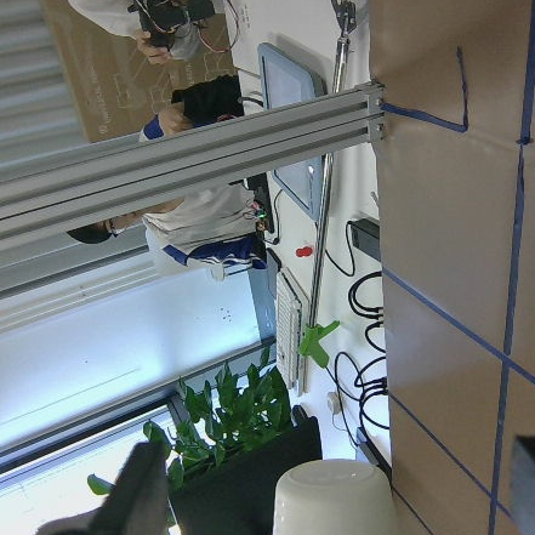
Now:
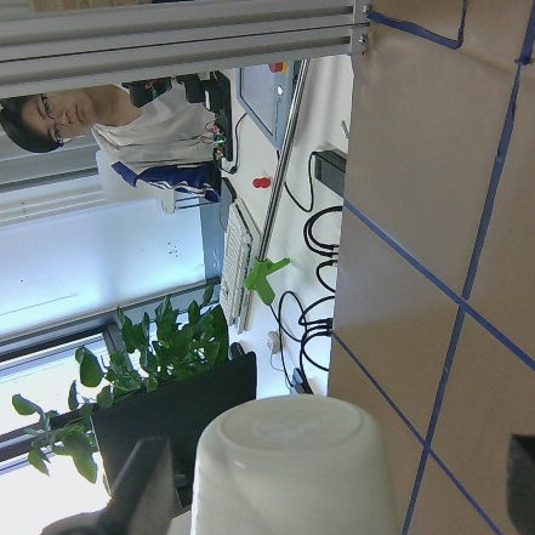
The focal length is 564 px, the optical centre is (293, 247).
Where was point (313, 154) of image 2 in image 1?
[349, 223]
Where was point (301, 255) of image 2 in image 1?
[349, 317]
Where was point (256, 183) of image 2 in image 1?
[299, 253]
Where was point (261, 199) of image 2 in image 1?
[305, 267]
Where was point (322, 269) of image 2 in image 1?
[370, 331]
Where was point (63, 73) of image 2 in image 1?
[124, 200]
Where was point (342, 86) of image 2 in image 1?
[368, 161]
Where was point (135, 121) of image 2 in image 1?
[180, 206]
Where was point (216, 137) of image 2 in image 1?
[257, 212]
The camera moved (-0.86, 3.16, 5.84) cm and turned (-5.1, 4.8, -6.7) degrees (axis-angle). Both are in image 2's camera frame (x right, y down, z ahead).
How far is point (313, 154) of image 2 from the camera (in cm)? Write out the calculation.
Same point in image 1: (349, 223)
Lens distortion: small
Without the rotation = (349, 223) rotated by (5.1, -4.8, 6.7) degrees = (307, 177)
Parallax in y = 177 − 154 = 23 px
Pixels from centre = 177 − 247 = -70 px
Depth = (focal length × move down − pixels from centre × move ahead) ÷ parallax = (564 × 3.16 − (-70) × 5.84) ÷ 23 = (1782.24 − (-408.8)) ÷ 23 = 2191.04 ÷ 23 = 95.3 cm
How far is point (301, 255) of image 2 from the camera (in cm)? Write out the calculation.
Same point in image 1: (349, 317)
Lens distortion: small
Without the rotation = (349, 317) rotated by (5.1, -4.8, 6.7) degrees = (296, 270)
Parallax in y = 270 − 255 = 15 px
Pixels from centre = 270 − 247 = 23 px
Depth = (focal length × move down − pixels from centre × move ahead) ÷ parallax = (564 × 3.16 − 23 × 5.84) ÷ 15 = (1782.24 − 134.32) ÷ 15 = 1647.92 ÷ 15 = 109.9 cm
